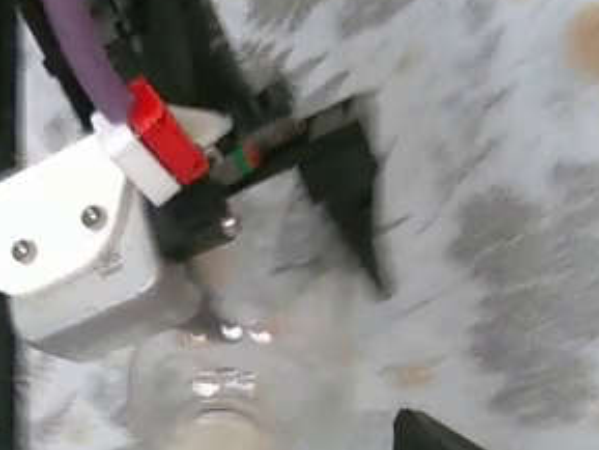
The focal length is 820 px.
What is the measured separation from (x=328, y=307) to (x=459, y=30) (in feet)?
0.51

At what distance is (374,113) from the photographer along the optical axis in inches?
17.39

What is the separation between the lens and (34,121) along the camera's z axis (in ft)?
1.64

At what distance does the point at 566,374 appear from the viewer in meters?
0.39

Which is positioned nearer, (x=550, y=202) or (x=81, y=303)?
(x=81, y=303)

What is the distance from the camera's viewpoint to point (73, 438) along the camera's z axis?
44.8 cm

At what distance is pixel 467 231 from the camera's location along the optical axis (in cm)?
41.6

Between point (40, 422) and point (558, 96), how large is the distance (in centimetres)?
32.7

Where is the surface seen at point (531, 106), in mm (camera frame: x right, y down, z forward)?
(110, -56, 422)

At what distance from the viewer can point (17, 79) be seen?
50.9 cm

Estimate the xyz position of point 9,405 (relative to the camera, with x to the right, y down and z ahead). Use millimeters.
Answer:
(-174, 108, 464)

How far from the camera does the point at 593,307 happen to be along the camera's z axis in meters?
0.40

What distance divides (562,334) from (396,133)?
128 mm

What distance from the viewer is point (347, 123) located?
219mm

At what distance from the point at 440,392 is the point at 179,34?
0.24 metres

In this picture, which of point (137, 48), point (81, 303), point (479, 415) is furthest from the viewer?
point (479, 415)

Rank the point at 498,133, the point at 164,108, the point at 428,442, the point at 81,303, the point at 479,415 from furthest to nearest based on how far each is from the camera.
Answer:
the point at 498,133, the point at 479,415, the point at 81,303, the point at 164,108, the point at 428,442

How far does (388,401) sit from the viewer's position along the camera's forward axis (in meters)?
0.41

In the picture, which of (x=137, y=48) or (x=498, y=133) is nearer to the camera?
(x=137, y=48)

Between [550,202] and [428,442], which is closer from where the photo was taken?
[428,442]

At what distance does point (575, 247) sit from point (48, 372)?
0.29 m

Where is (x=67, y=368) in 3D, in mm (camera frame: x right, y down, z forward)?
(-135, 83, 458)

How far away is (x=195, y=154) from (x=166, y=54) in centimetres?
8.4
